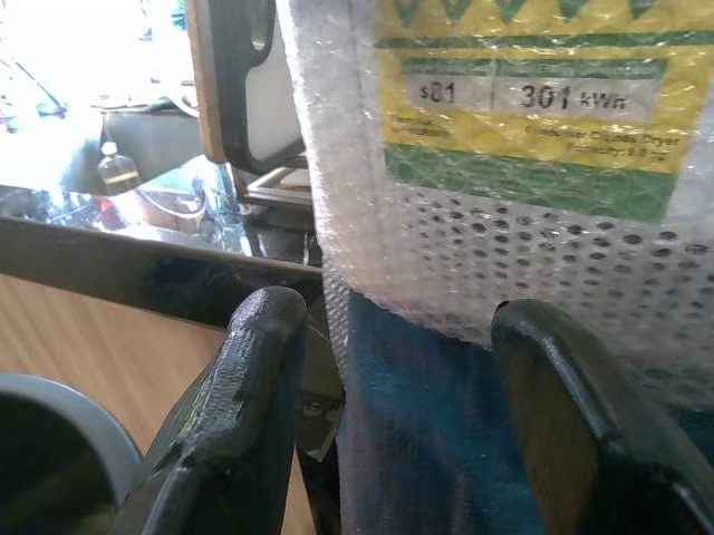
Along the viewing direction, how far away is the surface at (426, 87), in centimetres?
around 11.9 cm
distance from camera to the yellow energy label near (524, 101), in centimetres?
around 10.8 cm
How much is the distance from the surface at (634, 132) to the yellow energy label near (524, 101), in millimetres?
around 25 mm
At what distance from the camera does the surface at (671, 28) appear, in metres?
around 0.087 m
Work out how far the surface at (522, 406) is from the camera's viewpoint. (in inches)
around 3.5 in
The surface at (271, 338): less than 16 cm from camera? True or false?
true
